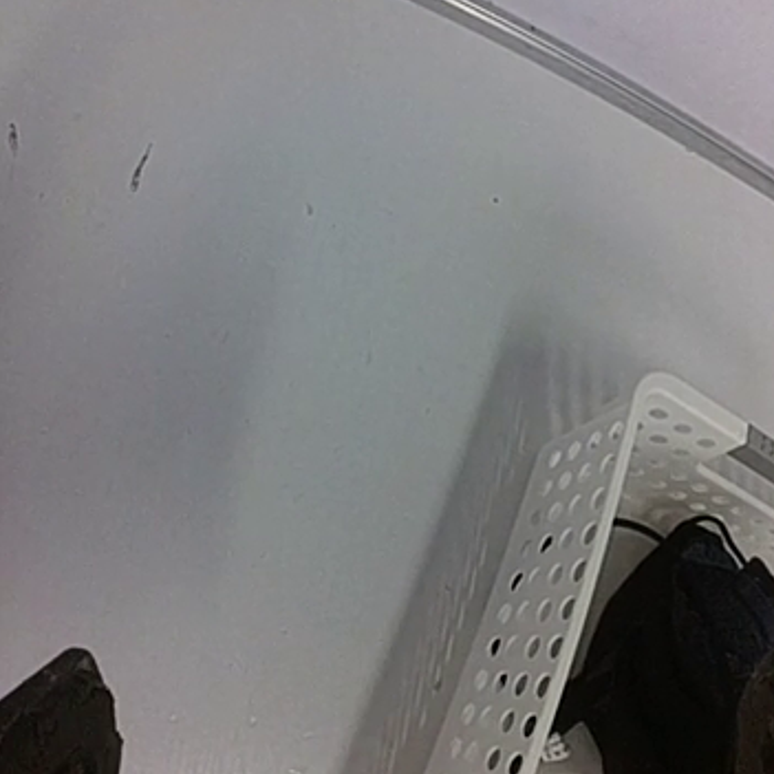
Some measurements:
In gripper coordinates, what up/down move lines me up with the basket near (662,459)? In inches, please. Move the gripper 4.5 inches down.
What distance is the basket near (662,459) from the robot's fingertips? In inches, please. Roughly 10.2 inches.
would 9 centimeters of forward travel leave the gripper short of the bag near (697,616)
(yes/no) yes
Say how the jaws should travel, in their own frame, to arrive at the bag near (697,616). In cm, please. Move 10.5 centimeters to the right, 13.6 centimeters down and 13.2 centimeters forward.
